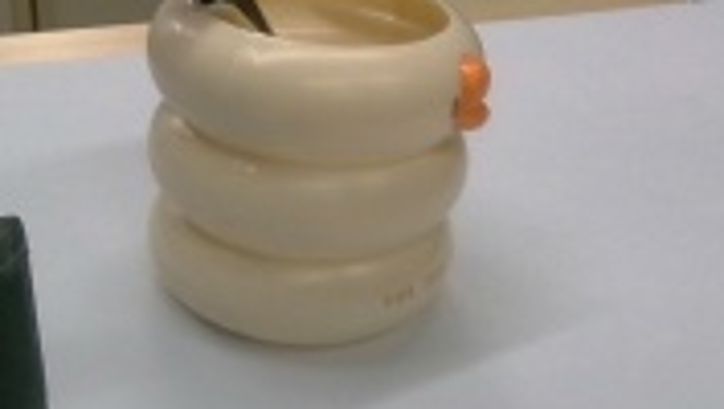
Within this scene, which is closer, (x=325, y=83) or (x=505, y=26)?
(x=325, y=83)

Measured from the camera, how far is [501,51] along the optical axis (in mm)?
539

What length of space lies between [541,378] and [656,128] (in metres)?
0.226

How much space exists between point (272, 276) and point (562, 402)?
97 mm

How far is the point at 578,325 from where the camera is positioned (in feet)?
1.016

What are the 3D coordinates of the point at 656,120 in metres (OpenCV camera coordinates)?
(0.157, -0.045, 0.469)

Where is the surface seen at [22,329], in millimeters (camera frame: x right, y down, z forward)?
(-33, 12, 86)

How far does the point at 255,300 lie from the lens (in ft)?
0.878

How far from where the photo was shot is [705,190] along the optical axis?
0.407m

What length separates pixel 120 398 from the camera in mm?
257

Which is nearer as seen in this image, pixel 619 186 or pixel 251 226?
pixel 251 226

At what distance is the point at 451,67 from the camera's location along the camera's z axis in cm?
25.1

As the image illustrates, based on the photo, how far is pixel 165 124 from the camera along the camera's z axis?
267 millimetres

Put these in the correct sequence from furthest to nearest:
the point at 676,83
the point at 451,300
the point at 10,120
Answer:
the point at 676,83 → the point at 10,120 → the point at 451,300

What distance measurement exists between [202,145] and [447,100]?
7.1cm

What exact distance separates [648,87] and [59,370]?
374 millimetres

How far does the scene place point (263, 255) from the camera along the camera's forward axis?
264 mm

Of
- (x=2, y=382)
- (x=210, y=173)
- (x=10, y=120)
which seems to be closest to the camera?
(x=2, y=382)

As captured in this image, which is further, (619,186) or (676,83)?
(676,83)

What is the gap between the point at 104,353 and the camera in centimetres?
27.2

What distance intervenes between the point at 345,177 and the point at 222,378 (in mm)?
73

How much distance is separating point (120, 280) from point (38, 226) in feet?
0.149

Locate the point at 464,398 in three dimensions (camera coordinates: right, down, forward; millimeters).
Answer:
(31, 59, 271)
